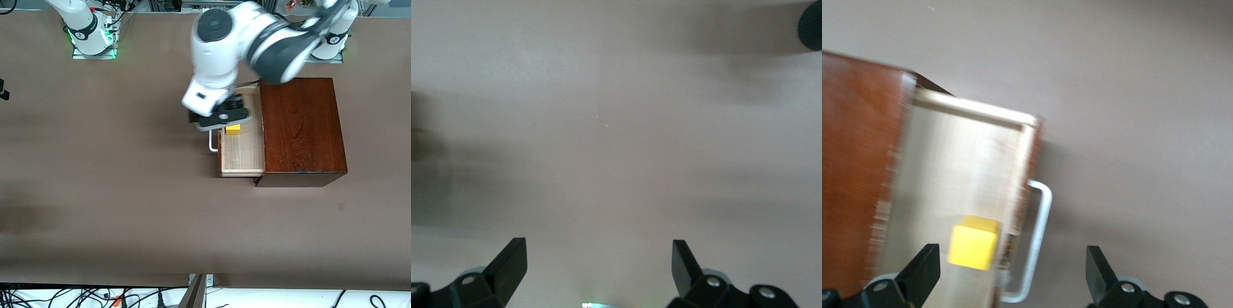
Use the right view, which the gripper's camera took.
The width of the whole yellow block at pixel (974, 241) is 5.6 cm.
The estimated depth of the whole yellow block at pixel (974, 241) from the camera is 30.5 cm.
